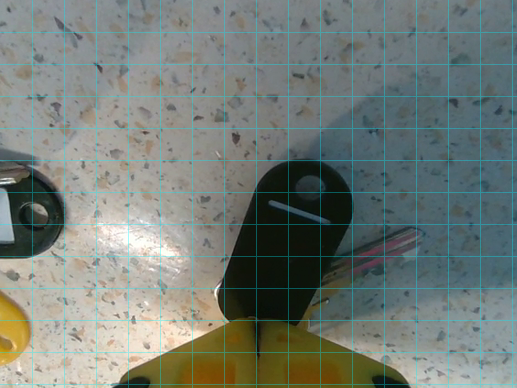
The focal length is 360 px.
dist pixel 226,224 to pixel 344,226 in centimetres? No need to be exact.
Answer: 3
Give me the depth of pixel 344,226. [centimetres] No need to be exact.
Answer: 8
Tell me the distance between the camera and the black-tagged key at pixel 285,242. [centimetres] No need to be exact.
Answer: 8
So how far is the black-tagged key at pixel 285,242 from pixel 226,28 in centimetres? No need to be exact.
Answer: 5
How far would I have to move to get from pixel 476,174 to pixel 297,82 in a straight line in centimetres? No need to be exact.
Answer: 4
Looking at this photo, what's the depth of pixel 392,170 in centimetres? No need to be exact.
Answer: 8
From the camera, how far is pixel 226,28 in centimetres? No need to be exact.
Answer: 7
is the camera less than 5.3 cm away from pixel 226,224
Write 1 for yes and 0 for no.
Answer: 0
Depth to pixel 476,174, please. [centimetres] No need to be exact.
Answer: 8
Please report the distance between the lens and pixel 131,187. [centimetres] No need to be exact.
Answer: 9
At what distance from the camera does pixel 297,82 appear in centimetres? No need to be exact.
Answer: 8
